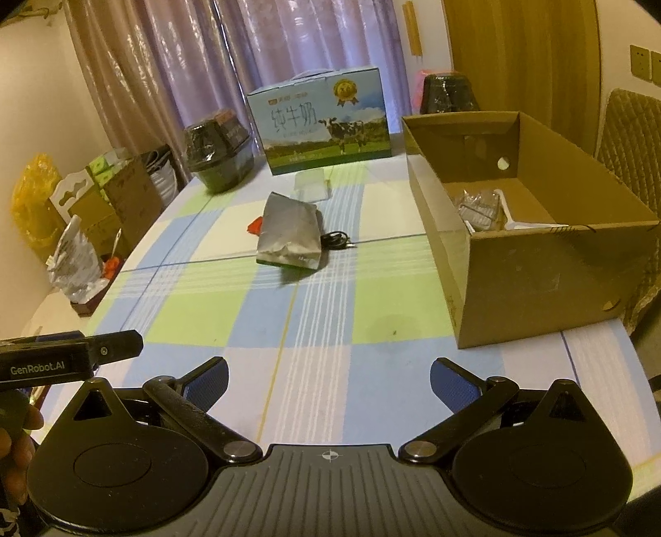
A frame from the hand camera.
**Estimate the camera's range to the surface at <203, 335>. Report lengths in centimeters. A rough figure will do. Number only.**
36

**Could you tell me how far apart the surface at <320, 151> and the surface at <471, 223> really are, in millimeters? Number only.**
374

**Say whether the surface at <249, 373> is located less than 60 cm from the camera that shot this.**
yes

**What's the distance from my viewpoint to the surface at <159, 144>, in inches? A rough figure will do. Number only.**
59

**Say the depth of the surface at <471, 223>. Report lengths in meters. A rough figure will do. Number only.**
0.38

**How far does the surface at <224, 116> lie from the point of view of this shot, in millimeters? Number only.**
603

